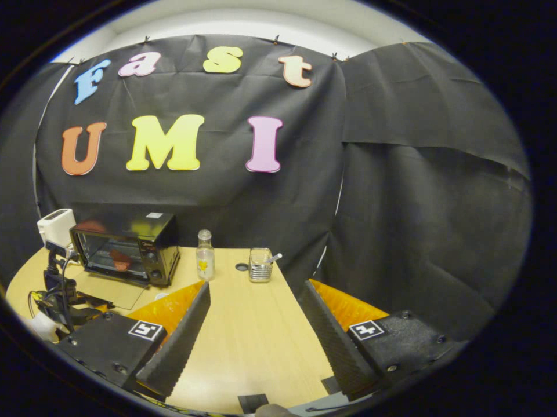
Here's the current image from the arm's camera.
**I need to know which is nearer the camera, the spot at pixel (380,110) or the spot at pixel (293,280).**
the spot at pixel (380,110)

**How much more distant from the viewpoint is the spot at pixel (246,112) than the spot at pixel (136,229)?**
33.6cm

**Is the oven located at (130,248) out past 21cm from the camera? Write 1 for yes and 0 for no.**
1

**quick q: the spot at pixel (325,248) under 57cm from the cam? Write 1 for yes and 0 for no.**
0

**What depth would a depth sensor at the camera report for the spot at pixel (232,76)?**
67.4cm

